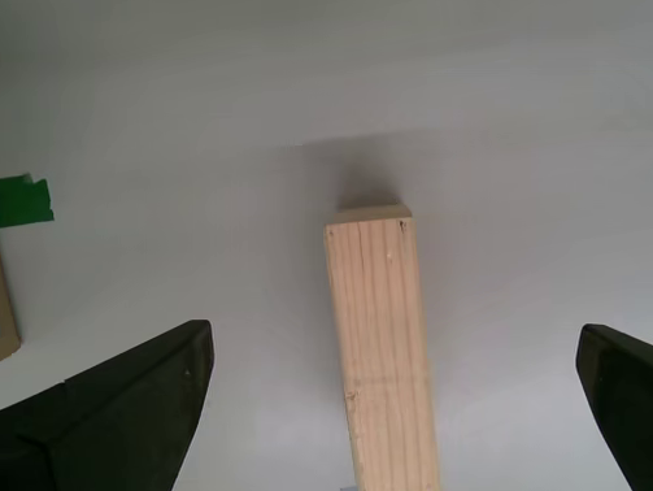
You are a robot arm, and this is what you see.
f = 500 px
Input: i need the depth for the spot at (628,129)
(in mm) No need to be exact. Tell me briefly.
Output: About 241 millimetres from the camera.
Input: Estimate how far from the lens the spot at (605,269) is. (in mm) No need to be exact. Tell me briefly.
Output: Depth: 255 millimetres.
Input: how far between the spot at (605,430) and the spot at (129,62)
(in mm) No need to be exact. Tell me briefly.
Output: roughly 256 millimetres
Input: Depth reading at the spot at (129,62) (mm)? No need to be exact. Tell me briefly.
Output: 257 millimetres, roughly.
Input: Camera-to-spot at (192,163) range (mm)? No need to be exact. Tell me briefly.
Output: It's 264 millimetres away.
